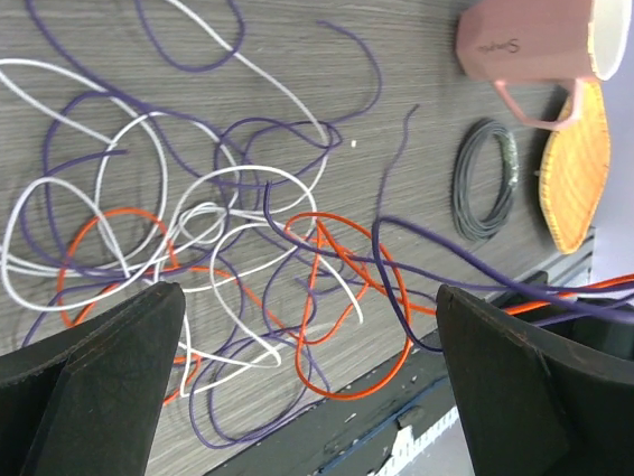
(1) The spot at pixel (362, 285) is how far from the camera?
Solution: Its depth is about 35 centimetres.
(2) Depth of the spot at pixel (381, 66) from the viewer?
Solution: About 32 centimetres from the camera.
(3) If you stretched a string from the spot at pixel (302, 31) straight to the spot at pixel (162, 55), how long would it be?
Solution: They're about 9 centimetres apart.
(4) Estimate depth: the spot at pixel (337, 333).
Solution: The spot at pixel (337, 333) sits about 34 centimetres away.
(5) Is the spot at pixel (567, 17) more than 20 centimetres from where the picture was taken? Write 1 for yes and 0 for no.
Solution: 1
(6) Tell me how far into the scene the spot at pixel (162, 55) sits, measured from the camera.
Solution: The camera is 22 centimetres from the spot at pixel (162, 55).
